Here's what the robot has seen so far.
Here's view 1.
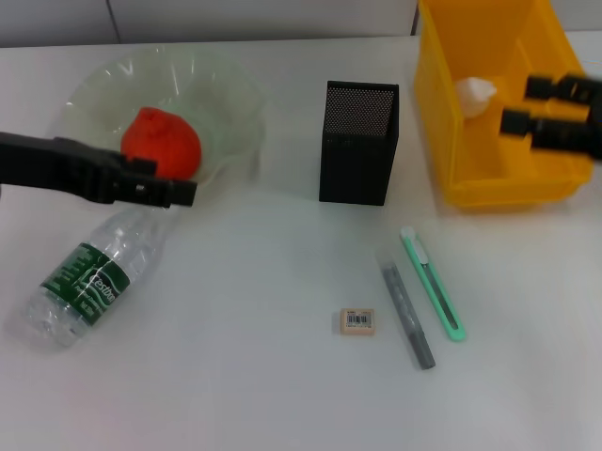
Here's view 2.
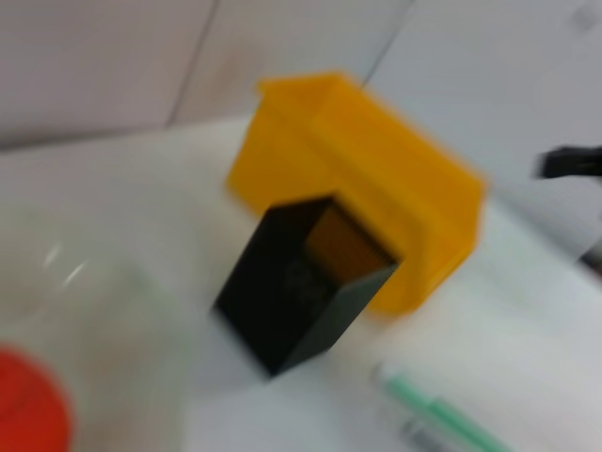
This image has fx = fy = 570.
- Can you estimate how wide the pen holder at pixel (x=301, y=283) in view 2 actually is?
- 4.7 inches
